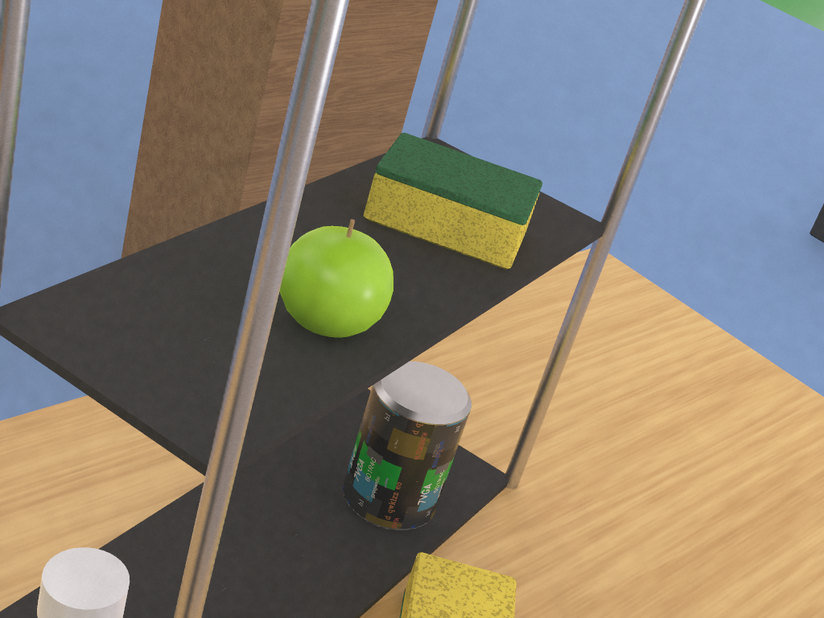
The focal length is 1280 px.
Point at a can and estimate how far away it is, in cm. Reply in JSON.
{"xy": [406, 446], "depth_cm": 91.6}
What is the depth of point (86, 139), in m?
2.689
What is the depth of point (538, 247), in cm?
87.4
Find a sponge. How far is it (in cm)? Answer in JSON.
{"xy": [452, 199], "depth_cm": 81.9}
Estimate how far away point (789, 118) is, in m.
4.020
